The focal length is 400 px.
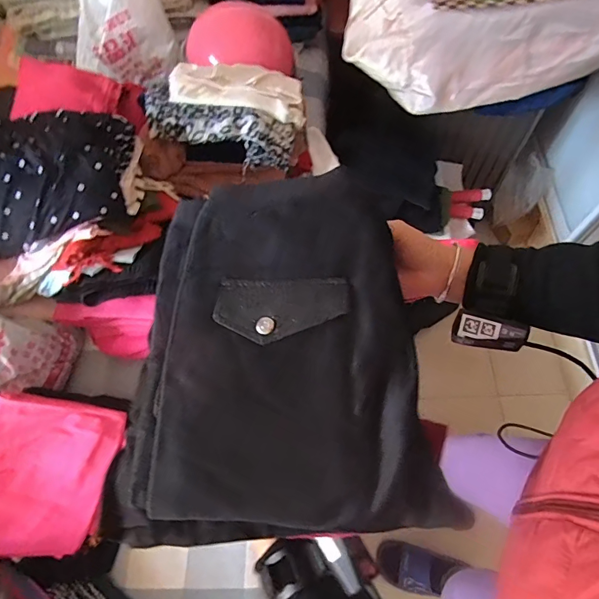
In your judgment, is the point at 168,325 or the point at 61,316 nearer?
the point at 168,325

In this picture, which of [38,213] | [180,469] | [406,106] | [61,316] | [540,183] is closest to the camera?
[180,469]

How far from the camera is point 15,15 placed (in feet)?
3.668

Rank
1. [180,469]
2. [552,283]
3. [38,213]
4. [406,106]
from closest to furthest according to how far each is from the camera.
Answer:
1. [180,469]
2. [552,283]
3. [38,213]
4. [406,106]

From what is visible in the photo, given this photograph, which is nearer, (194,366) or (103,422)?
(194,366)

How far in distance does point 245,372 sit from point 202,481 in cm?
8.7

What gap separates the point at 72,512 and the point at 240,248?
1.866 feet

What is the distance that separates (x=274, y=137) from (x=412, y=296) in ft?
1.559

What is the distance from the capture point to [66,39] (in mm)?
1148

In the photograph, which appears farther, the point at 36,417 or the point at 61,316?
the point at 61,316

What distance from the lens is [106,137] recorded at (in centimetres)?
70.9

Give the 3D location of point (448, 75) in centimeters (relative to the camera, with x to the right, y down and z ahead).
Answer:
(30.4, -44.8, 84.7)

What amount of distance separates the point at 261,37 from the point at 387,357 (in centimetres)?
93.7

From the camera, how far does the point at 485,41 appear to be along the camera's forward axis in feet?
2.613

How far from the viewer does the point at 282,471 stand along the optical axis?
0.967 ft

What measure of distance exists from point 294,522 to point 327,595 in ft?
0.289

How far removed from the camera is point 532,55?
80.6 centimetres

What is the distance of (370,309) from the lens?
328 millimetres

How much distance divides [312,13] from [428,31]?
0.446 m

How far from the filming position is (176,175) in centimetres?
84.4

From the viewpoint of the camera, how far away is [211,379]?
32.0cm

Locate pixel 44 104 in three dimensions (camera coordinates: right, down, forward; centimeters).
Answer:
(-47.9, -36.2, 80.5)

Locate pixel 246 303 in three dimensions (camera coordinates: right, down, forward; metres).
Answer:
(-0.044, 0.006, 0.343)
